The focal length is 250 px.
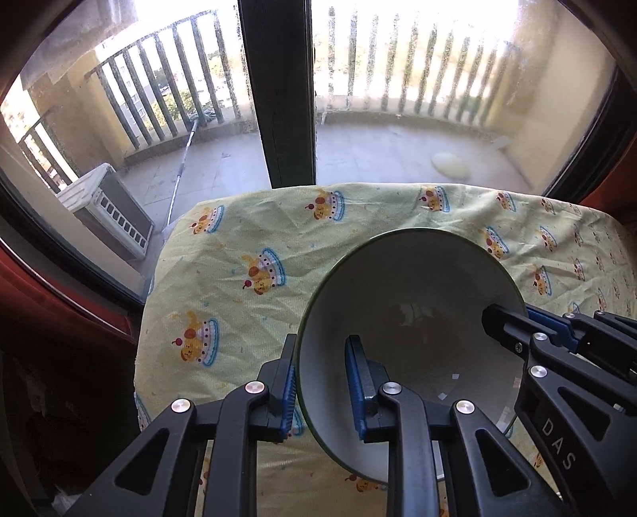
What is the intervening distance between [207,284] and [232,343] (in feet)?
0.177

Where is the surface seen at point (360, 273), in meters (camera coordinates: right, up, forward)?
(0.019, 0.002, 0.114)

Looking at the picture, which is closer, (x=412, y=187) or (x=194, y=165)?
(x=412, y=187)

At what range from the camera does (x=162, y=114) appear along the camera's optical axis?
1.280m

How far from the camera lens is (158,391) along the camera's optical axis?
0.456 ft

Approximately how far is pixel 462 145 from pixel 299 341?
6.729 feet

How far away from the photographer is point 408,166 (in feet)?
4.397

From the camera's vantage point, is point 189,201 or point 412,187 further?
point 189,201

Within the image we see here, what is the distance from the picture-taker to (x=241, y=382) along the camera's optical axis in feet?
0.515

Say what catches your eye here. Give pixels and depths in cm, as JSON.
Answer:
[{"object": "dark frame post", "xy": [282, 92], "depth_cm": 23.6}]

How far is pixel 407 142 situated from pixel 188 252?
5.652 feet

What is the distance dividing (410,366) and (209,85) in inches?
77.95

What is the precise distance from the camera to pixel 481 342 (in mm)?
120

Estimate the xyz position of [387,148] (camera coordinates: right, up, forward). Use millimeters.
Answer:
(441, 856, 1411)

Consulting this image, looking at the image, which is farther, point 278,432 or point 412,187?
point 412,187

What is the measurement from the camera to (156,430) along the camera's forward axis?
50 mm

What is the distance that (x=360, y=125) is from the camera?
1.521 m

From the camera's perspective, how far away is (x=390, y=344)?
0.411 ft
